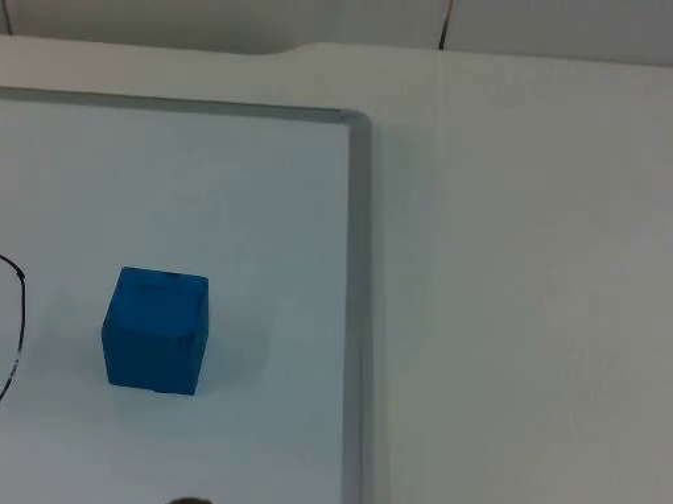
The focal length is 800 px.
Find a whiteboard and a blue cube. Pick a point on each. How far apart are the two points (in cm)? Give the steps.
Whiteboard: pixel (82, 188), depth: about 56.7 cm
Blue cube: pixel (155, 330), depth: about 41.7 cm
Offset across the image: about 12.3 cm
Depth offset = 56.7 - 41.7 = 15.0 cm
Distance = sqrt(offset across the image^2 + depth offset^2) = sqrt(12.3^2 + 15.0^2) = 19.4 cm
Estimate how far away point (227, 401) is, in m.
0.45
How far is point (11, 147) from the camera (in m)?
0.60
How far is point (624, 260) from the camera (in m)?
0.53
